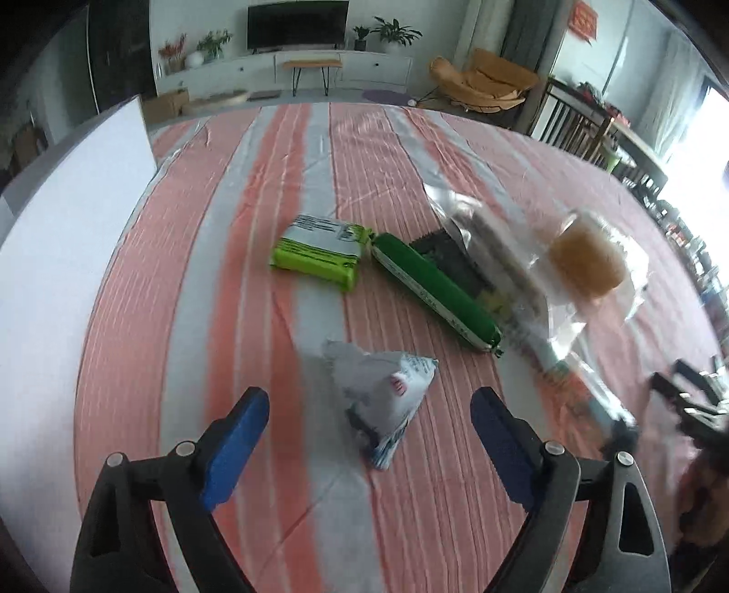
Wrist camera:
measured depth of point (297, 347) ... 14.9 centimeters
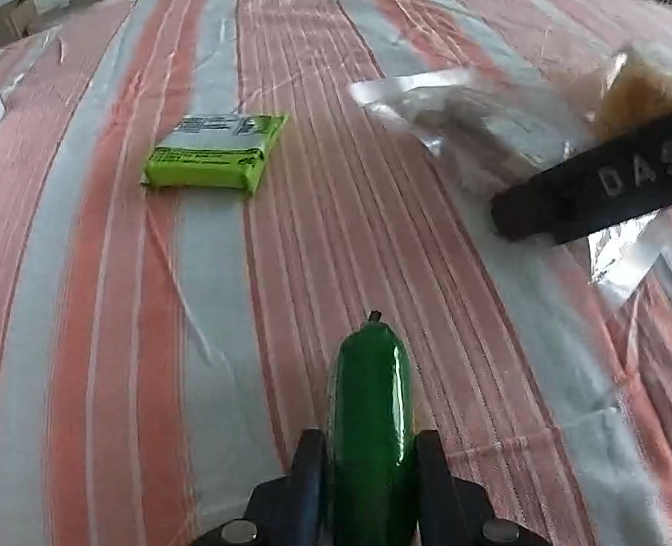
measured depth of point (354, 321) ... 15.4 centimeters
